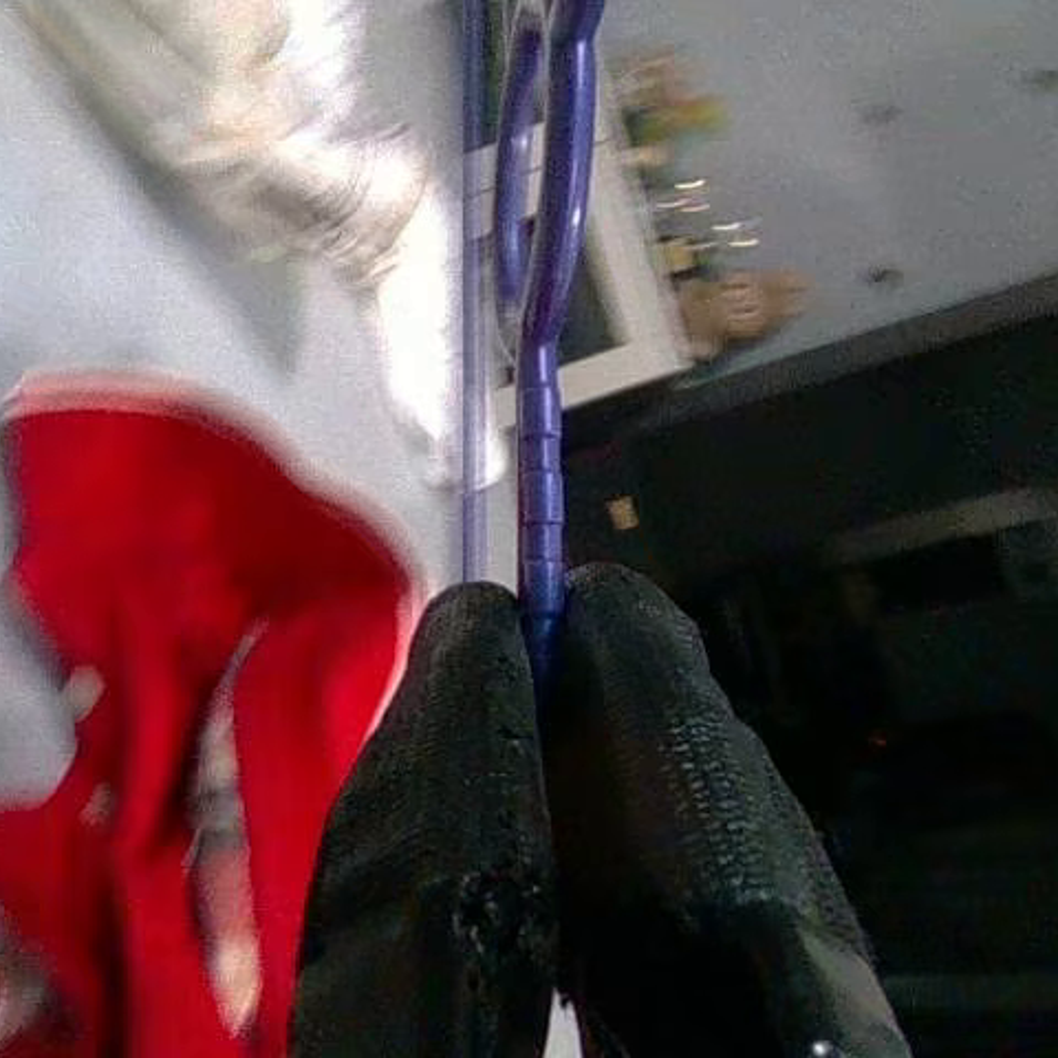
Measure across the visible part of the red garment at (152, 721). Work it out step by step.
True span: about 15.4 cm
Edge pixels: (11, 932), (306, 493)
Apparent span = sqrt((306 - 11)^2 + (932 - 493)^2) = 529 px
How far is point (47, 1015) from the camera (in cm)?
18.9
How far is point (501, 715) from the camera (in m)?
0.069
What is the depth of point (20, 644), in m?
0.263
